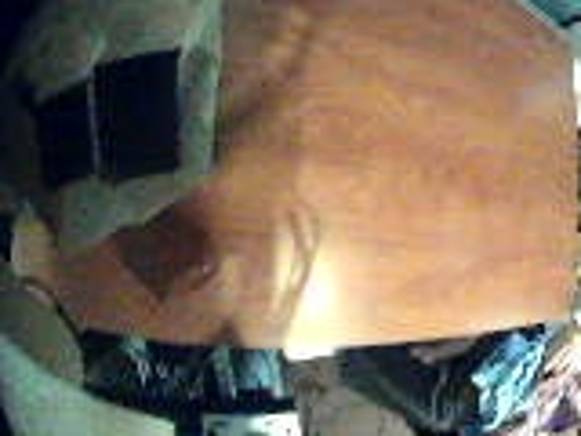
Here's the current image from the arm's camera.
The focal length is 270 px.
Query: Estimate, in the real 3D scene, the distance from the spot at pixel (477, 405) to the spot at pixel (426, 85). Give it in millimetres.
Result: ~664 mm
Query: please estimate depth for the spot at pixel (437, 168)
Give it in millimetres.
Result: Roughly 305 mm.
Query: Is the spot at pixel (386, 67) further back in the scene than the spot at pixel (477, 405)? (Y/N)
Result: N
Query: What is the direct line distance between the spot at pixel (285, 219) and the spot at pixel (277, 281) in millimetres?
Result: Best guess: 63 mm.
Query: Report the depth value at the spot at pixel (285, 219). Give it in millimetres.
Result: About 304 mm.
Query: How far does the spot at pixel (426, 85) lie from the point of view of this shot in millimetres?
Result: Estimated at 313 mm.
